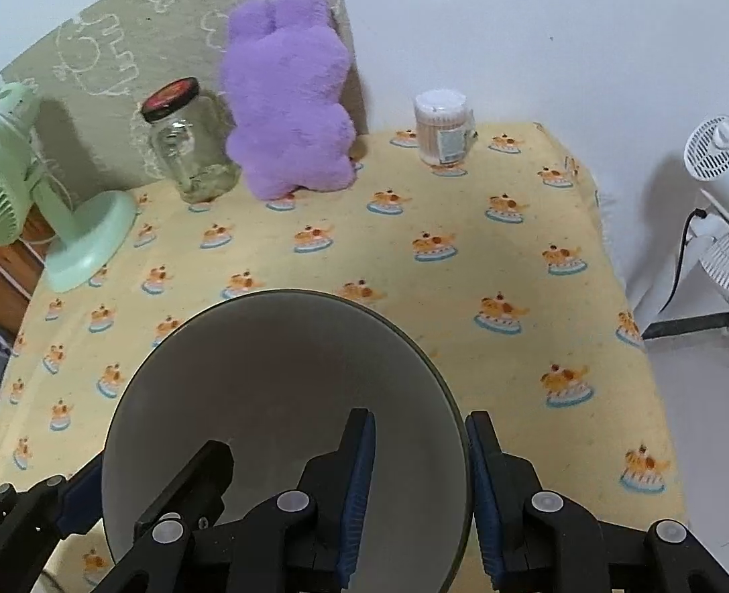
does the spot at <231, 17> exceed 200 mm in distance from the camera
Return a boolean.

True

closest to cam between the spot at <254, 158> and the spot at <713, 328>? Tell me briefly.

The spot at <254, 158> sits closer.

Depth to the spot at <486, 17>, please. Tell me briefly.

Around 366 mm.

